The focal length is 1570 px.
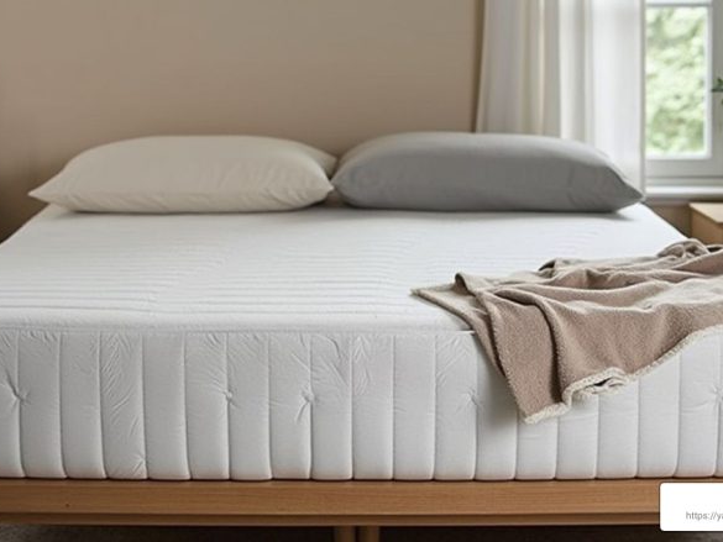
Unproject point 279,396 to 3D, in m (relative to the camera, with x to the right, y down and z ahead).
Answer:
(-0.14, 0.22, 2.73)

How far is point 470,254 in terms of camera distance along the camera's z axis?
339 centimetres

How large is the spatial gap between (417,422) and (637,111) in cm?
201

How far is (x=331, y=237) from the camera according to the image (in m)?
3.60

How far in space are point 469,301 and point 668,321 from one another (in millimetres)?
358

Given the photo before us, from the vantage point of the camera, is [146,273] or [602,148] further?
[602,148]

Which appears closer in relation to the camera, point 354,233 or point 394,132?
point 354,233

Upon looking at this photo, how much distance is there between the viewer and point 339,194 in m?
4.05

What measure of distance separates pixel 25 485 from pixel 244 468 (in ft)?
1.26

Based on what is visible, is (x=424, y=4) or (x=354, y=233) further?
(x=424, y=4)

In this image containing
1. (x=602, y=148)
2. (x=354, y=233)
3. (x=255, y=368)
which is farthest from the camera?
(x=602, y=148)

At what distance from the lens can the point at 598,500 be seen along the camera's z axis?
2.75 meters

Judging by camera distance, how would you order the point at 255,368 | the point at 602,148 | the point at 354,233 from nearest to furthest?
the point at 255,368 → the point at 354,233 → the point at 602,148

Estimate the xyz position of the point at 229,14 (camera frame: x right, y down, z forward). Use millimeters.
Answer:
(-378, -735, 4499)

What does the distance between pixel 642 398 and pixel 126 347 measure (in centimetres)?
90

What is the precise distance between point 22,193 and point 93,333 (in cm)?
191

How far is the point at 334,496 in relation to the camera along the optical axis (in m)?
2.74

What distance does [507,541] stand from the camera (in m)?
3.24

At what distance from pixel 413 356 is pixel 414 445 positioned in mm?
156

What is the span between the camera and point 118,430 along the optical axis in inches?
108

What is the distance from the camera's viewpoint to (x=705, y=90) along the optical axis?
4683 millimetres

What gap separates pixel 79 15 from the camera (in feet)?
14.7

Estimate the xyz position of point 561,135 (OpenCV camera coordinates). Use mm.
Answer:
(572, -389, 4502)
